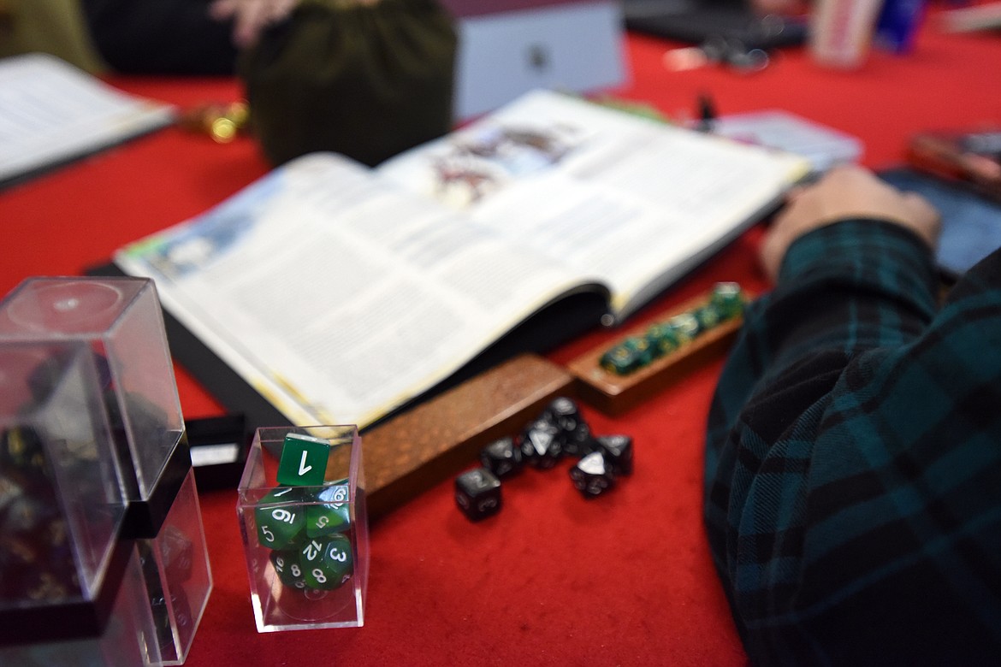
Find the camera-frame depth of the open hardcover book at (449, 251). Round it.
65 centimeters
